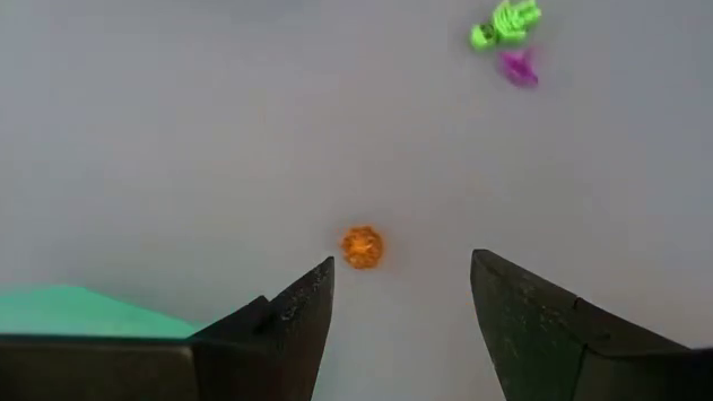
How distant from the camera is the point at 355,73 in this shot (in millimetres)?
204

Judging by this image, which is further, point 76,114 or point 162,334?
point 76,114

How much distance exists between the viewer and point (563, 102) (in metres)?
0.188

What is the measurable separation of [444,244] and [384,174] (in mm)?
50

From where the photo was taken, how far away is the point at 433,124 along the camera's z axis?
0.647ft

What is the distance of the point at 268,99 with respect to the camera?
0.211m

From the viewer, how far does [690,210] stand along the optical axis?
0.585ft

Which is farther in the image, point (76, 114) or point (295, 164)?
point (76, 114)

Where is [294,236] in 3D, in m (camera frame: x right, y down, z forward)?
(-0.035, 0.021, 0.207)

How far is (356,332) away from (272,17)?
0.186 metres

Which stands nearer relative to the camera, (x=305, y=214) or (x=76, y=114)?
(x=305, y=214)

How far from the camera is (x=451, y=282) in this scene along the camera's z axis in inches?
7.65

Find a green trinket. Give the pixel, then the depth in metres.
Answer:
[506, 22], 0.183 metres

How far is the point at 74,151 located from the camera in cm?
23.0

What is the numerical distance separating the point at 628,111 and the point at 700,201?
0.185ft

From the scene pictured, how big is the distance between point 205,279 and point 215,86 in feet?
0.374

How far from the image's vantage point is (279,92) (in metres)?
0.210

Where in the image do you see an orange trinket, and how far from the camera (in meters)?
(359, 246), 0.192 meters

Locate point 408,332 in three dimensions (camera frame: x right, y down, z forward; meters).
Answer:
(0.028, 0.072, 0.197)
